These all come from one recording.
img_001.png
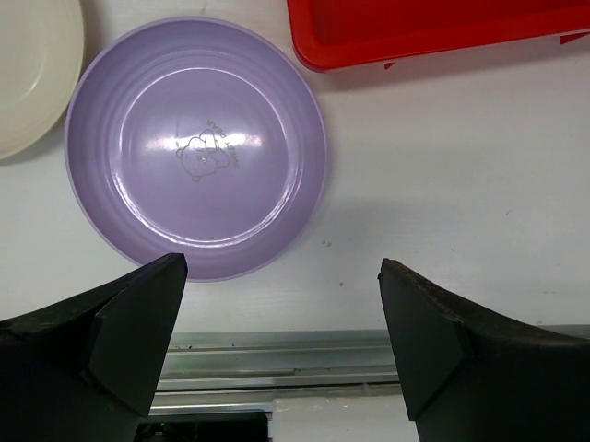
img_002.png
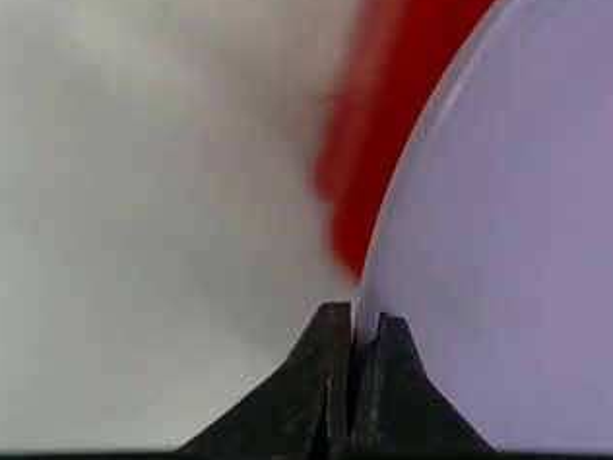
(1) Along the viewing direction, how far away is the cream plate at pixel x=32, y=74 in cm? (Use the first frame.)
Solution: About 28.1 centimetres
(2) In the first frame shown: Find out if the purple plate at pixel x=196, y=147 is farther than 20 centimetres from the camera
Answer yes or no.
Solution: Yes
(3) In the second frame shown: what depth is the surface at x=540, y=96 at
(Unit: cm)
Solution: About 14.0 centimetres
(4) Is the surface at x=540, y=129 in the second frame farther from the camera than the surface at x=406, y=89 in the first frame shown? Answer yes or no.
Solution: No
